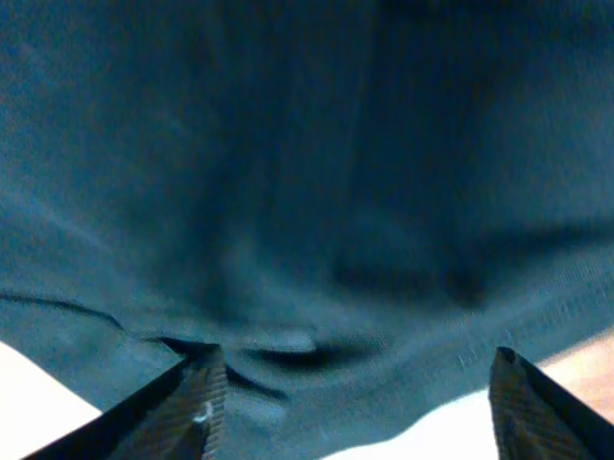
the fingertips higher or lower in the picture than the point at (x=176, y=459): Higher.
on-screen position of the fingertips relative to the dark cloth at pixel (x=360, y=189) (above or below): Below.
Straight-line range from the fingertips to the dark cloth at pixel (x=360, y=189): 5 centimeters.
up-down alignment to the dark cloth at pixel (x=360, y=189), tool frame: 4 centimeters up.
